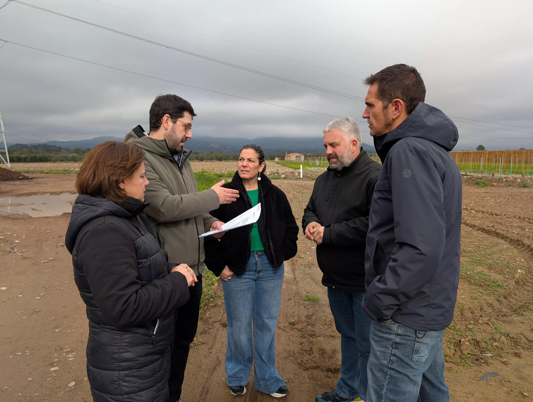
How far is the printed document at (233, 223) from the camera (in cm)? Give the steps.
Opposite edges: (199, 237), (260, 204)
Real size ≈ 34.2 cm
Size in the image = √((260 - 199)² + (237 - 204)²) = 69 px
Focal length ≈ 370 px
Distance from the camera = focal length · real size / size in the image = 370 · 34.2 / 69 = 183.4 cm
